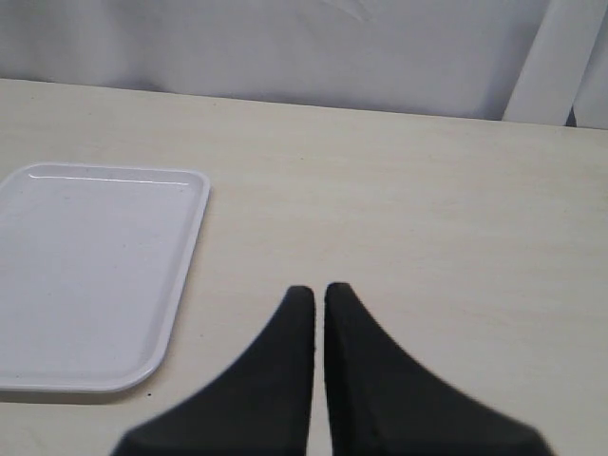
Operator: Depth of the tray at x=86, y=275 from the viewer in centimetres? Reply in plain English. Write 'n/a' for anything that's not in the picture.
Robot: The camera is separated from the tray at x=86, y=275 by 38.1 centimetres.
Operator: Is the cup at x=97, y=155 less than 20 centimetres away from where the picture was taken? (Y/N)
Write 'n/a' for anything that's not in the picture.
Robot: n/a
